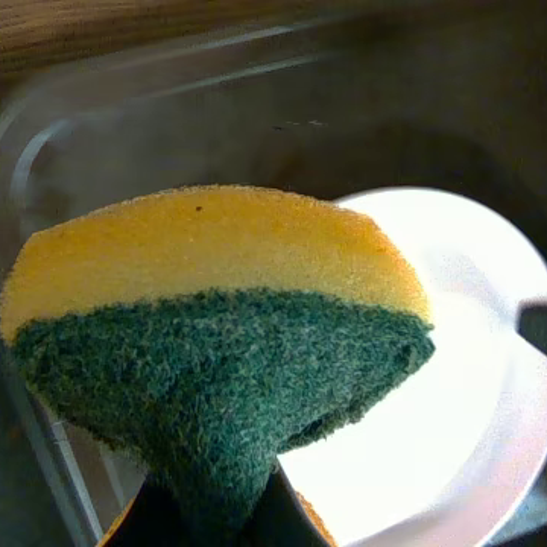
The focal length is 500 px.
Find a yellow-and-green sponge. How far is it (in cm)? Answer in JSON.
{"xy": [213, 328], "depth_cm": 6.2}
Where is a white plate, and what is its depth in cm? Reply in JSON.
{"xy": [464, 379], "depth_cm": 24.2}
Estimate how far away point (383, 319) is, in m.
0.068
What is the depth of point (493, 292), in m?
0.232
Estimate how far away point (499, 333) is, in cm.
24.0
